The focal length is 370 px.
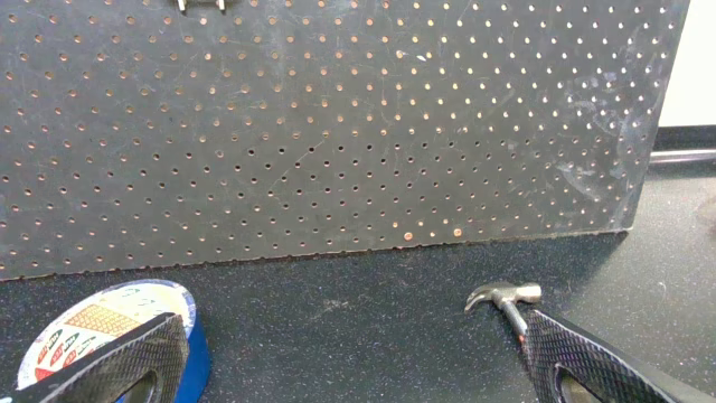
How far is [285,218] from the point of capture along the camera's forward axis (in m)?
0.337

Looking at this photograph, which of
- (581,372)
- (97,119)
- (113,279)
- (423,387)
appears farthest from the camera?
(113,279)

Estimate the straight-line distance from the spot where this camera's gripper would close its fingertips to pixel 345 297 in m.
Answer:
0.217

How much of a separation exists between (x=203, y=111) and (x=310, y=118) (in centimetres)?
8.6

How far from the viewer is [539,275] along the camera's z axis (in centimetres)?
33.9

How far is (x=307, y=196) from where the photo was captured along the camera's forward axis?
1.091ft

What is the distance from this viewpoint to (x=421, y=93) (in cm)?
31.5

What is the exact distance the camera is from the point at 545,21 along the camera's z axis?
1.030 feet

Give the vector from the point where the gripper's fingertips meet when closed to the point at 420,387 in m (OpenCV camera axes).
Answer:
(0.042, 0.091, 0.142)

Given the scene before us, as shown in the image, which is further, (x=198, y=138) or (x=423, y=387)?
(x=198, y=138)

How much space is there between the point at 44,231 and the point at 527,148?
438mm

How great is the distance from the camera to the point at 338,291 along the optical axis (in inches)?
12.46

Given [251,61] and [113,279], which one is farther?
[113,279]

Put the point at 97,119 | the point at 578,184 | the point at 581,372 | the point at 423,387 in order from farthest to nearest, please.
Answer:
1. the point at 578,184
2. the point at 97,119
3. the point at 423,387
4. the point at 581,372

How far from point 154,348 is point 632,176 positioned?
17.89 inches

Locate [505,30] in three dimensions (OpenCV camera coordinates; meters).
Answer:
(0.127, -0.148, 0.310)

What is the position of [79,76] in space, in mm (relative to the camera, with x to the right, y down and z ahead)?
(-208, -96, 274)

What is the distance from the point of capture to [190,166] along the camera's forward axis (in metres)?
0.308

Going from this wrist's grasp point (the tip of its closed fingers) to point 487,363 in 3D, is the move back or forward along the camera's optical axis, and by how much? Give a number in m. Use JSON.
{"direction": "forward", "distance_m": 0.159}

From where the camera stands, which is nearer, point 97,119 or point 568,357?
point 568,357

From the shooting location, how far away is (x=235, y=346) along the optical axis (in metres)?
0.266

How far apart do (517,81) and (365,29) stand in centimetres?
14.4

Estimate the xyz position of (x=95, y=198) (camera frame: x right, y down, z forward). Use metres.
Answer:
(-0.219, -0.005, 0.306)

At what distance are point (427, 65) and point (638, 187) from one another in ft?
0.890

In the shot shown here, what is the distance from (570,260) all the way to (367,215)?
205 millimetres

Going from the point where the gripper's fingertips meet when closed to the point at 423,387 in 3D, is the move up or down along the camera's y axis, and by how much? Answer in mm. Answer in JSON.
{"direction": "down", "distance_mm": 91}

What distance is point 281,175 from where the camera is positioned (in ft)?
1.057
